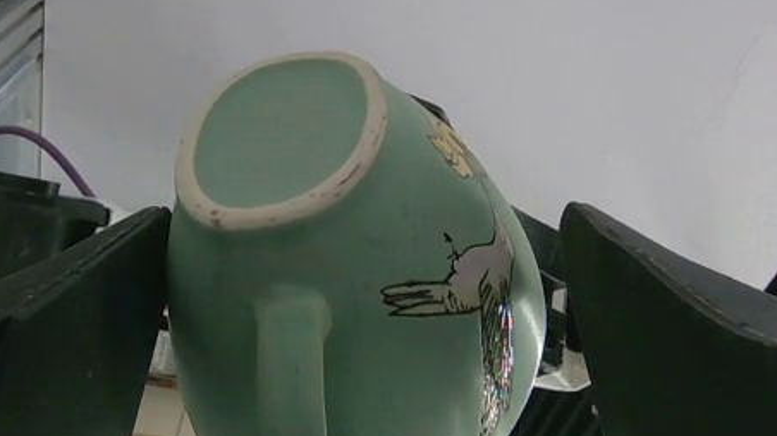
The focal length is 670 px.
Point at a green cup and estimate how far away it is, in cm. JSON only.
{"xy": [356, 301], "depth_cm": 11.0}
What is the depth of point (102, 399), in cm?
11.0
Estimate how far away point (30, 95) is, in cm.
69.6
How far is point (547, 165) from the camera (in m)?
0.77
